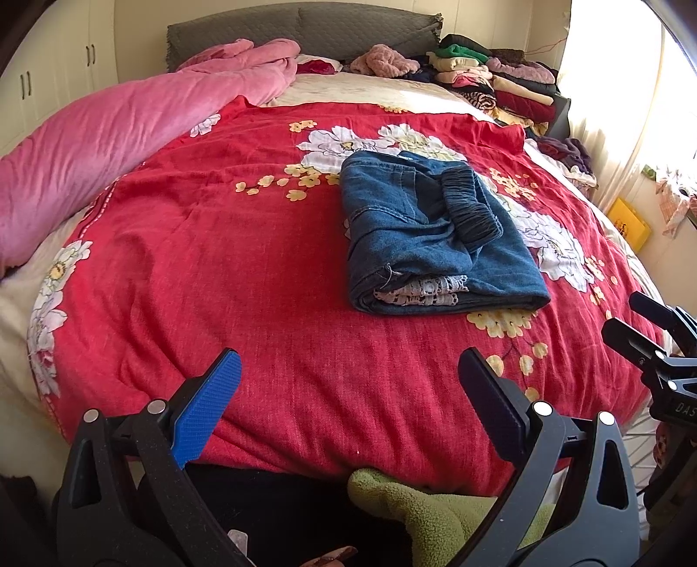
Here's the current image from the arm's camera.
**Question:** Pick the farther one: point <324, 224> or point <389, 148>. Reply in plain English.
**Answer:** point <389, 148>

**Question:** Which is the more distant of point <438, 319> and point <228, 97>? Reply in plain English.
**Answer:** I think point <228, 97>.

**Question:** Quick one: depth of point <395, 437>? Reply in plain English.
**Answer:** Point <395, 437> sits about 14.6 centimeters away.

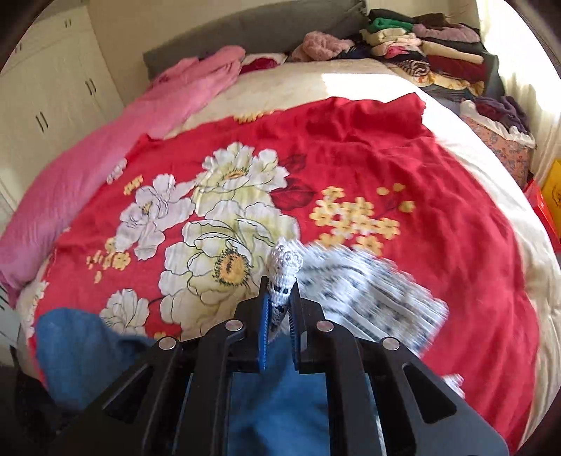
**Question:** Pick the farther one: point <366, 164> or point <122, 151>. Reply in plain English.
**Answer:** point <122, 151>

**Question:** Which is the more distant of point <251, 232> and point <296, 133>? Reply in plain English.
**Answer:** I think point <296, 133>.

**Question:** Quick one: depth of point <109, 302>? Reply in plain English.
**Answer:** Point <109, 302> sits about 20.5 centimeters away.

